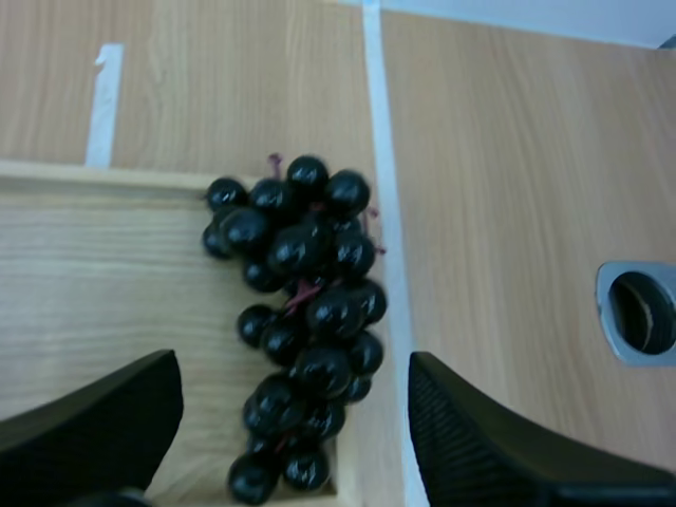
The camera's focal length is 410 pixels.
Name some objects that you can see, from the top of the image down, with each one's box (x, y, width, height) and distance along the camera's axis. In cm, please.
1. black grape bunch: [202, 155, 185, 350], 16.5 cm
2. wooden tray: [0, 163, 361, 344], 20.1 cm

